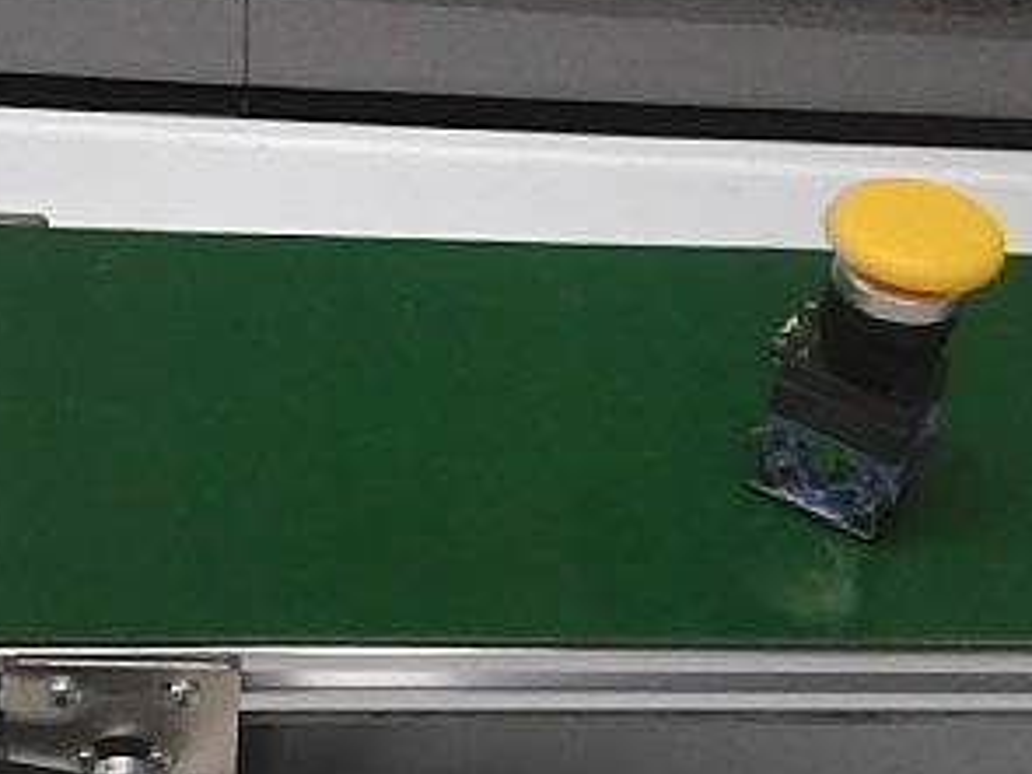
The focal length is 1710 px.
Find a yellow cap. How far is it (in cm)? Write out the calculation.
Position in the image: (918, 236)
Edge pixels: (827, 238), (1002, 238)
Size in the image = 1002 - 827 = 175 px
True size ~ 3.8 cm
Distance = focal length * true size / size in the image = 1710 * 3.8 / 175 = 37.1 cm
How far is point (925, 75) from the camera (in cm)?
64.9
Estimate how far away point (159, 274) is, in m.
0.447
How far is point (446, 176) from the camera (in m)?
0.617
